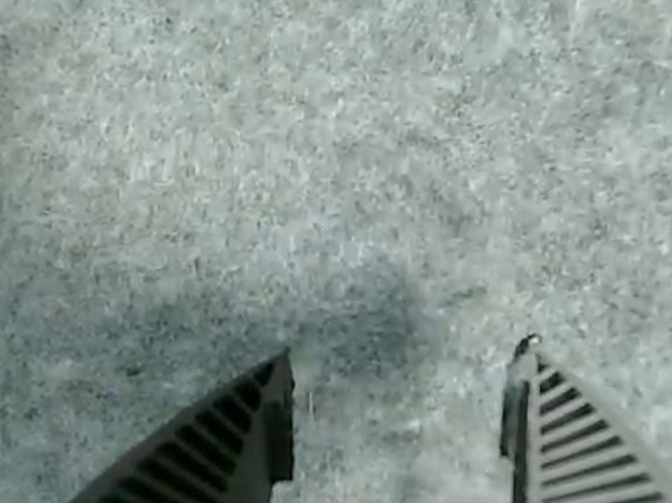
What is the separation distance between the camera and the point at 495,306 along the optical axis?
147mm

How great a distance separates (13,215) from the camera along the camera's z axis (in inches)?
6.62

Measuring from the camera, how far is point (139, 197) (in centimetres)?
16.2

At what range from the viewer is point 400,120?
0.501 feet

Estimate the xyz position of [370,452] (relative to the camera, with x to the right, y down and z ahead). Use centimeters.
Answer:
(0.7, 3.8, 15.0)

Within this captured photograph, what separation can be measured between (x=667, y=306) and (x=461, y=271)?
3.7 centimetres

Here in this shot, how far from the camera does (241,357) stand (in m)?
0.156

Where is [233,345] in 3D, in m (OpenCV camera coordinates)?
(-0.020, 0.019, 0.157)

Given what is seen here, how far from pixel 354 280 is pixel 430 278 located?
0.048 feet

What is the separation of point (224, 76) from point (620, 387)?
3.79 inches

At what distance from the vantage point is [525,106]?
148mm

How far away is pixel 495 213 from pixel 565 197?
0.042 feet

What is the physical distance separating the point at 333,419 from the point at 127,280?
0.051 metres

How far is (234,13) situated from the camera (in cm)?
16.1

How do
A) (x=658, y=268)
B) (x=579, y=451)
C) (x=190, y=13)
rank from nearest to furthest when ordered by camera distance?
1. (x=579, y=451)
2. (x=658, y=268)
3. (x=190, y=13)

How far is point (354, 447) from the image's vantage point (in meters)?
0.151

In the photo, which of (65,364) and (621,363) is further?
(65,364)

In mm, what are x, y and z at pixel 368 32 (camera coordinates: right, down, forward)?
(6, -43, 155)

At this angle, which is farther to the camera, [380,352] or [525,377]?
[380,352]

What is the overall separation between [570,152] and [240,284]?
68 mm

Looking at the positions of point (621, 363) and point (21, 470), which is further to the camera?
point (21, 470)

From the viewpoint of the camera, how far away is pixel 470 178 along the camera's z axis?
0.150 metres

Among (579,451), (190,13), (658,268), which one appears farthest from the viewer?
(190,13)
